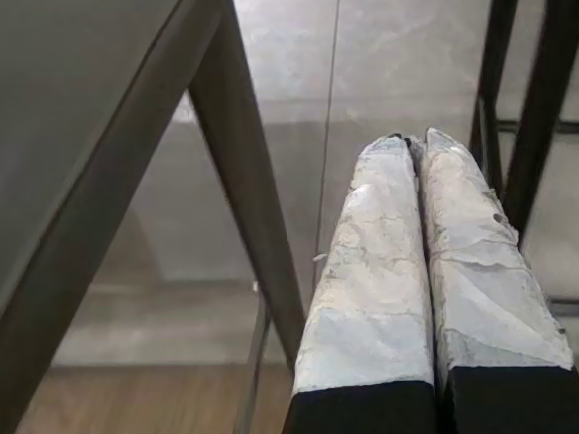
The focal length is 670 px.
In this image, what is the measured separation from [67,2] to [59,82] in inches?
3.42

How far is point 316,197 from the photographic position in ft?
3.633

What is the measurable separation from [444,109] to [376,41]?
299 millimetres

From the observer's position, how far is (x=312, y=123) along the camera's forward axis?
125.9cm

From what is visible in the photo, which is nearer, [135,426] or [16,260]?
[16,260]

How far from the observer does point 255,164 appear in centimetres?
57.0

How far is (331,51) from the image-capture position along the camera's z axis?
1435mm

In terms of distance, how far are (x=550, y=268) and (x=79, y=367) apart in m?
0.672

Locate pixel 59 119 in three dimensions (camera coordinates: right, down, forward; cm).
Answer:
(-10.7, -4.6, 32.2)

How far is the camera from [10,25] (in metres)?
0.395

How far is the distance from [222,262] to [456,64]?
2.183ft

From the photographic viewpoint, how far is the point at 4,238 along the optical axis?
270mm

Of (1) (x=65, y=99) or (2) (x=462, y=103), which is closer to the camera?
(1) (x=65, y=99)

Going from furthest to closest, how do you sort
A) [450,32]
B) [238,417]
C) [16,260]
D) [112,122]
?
[450,32] → [238,417] → [112,122] → [16,260]

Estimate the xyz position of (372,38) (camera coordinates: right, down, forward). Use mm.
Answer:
(185, -398, 1457)

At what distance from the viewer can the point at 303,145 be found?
1.211 m

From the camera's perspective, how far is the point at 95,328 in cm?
97.7

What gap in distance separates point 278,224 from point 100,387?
1.366 feet

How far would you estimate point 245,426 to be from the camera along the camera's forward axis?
2.640 feet

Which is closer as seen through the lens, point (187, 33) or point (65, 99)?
point (65, 99)

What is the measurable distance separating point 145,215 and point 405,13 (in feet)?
2.593

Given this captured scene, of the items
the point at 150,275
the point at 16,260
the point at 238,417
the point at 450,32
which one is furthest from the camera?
the point at 450,32

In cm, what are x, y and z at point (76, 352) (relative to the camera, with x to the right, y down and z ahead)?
(-29.2, 18.7, 95.5)
